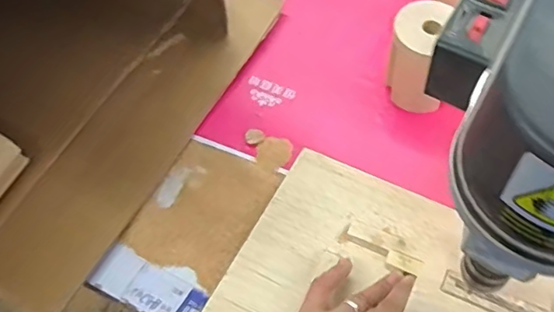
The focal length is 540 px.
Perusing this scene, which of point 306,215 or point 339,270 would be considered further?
point 306,215

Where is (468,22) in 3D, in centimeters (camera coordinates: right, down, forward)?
(10.7, -7.4, 28.8)

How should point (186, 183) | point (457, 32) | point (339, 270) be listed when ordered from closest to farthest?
point (457, 32)
point (339, 270)
point (186, 183)

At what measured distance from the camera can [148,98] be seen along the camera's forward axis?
0.65 m

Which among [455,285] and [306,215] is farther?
[306,215]

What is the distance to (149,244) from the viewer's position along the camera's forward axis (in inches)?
21.63

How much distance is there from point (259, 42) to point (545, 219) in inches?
20.52

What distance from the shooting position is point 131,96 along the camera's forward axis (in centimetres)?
65.4

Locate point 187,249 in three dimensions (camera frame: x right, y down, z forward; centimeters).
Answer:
(-8.4, 9.1, 54.5)

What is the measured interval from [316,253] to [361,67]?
0.853ft

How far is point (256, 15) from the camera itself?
26.55 inches

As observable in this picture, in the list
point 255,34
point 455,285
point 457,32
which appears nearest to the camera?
point 457,32

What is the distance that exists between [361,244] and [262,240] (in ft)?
0.31

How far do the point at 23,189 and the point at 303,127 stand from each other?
29.4 cm

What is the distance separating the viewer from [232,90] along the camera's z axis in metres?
0.64

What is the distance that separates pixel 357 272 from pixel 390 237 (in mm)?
47

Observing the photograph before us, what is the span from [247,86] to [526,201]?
0.48 m

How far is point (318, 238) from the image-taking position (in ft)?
1.68

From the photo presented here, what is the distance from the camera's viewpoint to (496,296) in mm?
378

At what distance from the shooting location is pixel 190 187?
23.08 inches

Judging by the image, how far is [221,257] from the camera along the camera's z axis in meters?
0.54

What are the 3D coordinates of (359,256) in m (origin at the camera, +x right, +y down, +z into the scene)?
(0.077, 0.093, 0.492)

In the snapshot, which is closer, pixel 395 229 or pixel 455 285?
pixel 455 285
